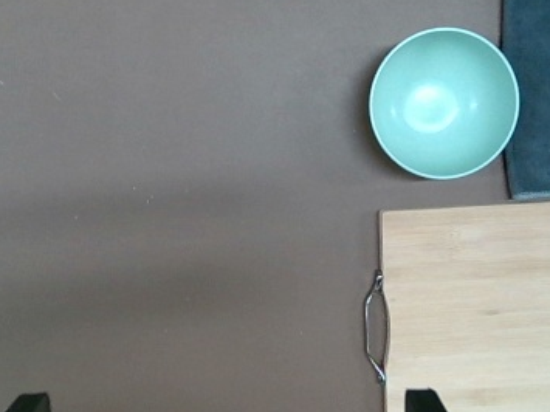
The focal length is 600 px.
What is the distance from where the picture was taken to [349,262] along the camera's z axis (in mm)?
599

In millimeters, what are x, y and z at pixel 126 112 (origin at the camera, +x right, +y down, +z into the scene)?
(-144, -91, 577)

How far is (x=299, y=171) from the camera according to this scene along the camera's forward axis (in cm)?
58.6

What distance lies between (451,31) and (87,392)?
1.636ft

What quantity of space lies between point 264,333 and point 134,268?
0.145 m

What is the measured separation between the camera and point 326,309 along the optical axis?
0.605m

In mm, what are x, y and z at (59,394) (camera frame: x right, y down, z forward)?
(-220, 192, 616)

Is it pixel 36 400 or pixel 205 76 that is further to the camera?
pixel 205 76

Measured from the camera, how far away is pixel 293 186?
1.930 ft

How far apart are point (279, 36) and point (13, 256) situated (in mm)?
341

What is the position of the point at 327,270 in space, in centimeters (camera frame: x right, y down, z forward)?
(5.2, 6.3, 60.0)

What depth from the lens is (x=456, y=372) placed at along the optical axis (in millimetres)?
604

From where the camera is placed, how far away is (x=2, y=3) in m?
0.563

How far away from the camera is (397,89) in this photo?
0.560m

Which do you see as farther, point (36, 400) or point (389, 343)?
point (389, 343)

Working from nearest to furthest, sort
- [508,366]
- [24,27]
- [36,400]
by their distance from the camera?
[36,400]
[24,27]
[508,366]

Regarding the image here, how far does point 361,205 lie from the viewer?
0.591m

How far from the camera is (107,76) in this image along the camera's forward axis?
0.573 meters

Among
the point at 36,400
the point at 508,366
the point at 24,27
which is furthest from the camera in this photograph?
the point at 508,366

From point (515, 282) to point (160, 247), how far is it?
0.351 metres

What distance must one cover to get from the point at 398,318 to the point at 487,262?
0.334 feet

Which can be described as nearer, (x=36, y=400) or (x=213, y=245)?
(x=36, y=400)

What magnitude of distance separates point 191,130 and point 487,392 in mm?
393
